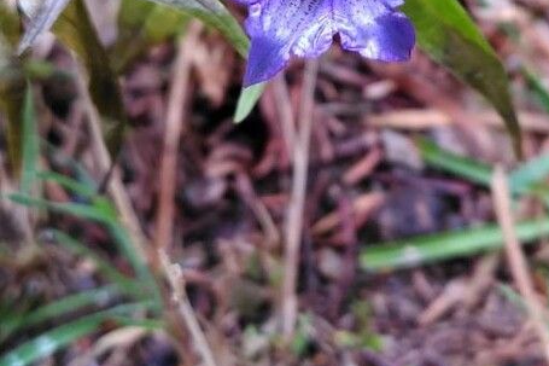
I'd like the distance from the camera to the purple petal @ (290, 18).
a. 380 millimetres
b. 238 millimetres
b
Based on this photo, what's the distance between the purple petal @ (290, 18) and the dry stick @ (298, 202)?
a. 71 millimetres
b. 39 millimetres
a
